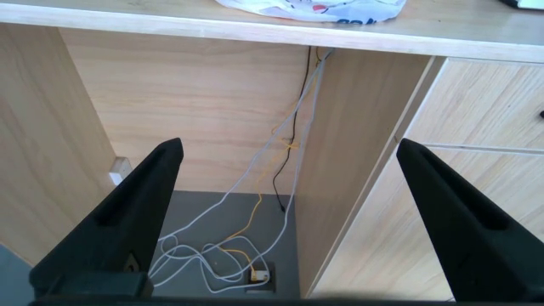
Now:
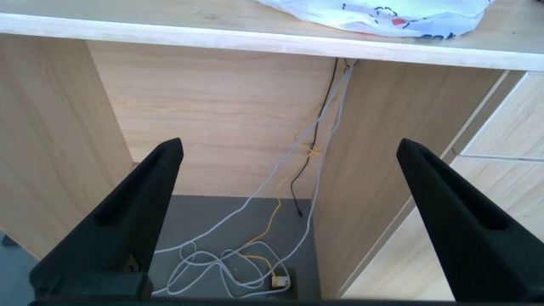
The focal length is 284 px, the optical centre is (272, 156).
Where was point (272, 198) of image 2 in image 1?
[252, 193]
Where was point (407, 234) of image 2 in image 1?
[366, 224]
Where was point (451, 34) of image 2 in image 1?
[371, 20]
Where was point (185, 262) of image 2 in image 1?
[166, 255]
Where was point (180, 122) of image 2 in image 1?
[161, 117]
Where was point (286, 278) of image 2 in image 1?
[266, 272]
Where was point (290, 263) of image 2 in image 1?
[269, 257]
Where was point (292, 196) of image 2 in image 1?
[275, 192]
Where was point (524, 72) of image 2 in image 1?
[445, 58]
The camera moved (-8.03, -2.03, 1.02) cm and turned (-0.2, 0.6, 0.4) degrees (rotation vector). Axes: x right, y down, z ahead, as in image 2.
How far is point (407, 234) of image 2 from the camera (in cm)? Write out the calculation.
In image 1: (366, 224)
Lens distortion: small
With the camera's turn undone = (366, 224) rotated by (0.2, -0.6, -0.4) degrees = (363, 222)
Parallax in x = 363 - 407 = -44 px
Pixels from centre = 363 - 272 = 91 px
Depth = (focal length · move right - pixels from centre · move ahead) / parallax = (284 · (-8.03) - 91 · 1.02) / (-44) = (-2280.52 - 92.82) / (-44) = -2373.34 / (-44) = 53.9 cm
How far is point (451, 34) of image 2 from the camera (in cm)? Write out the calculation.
In image 1: (371, 20)
Lens distortion: small
With the camera's turn undone = (371, 20) rotated by (0.2, -0.6, -0.4) degrees = (367, 19)
Parallax in x = 367 - 451 = -84 px
Pixels from centre = 367 - 272 = 95 px
Depth = (focal length · move right - pixels from centre · move ahead) / parallax = (284 · (-8.03) - 95 · 1.02) / (-84) = (-2280.52 - 96.9) / (-84) = -2377.42 / (-84) = 28.3 cm
